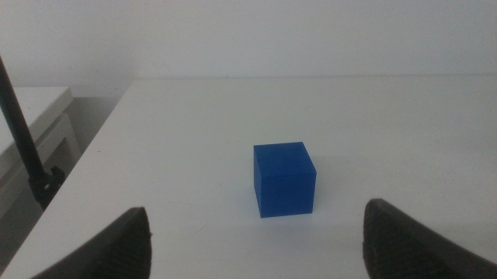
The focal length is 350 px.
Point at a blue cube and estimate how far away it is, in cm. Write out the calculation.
Location: (283, 167)
Opposite edges: (282, 143), (288, 215)
Size in the image = √((288 - 282)² + (215 - 143)²) = 72 px
Actual size ≈ 6.9 cm
Distance = focal length × actual size / size in the image = 350 × 6.9 / 72 = 33.5 cm
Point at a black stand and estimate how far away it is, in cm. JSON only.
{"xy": [45, 183], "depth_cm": 46.7}
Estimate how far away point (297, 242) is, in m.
0.31
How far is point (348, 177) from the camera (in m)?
0.39
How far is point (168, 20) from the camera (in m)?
0.59
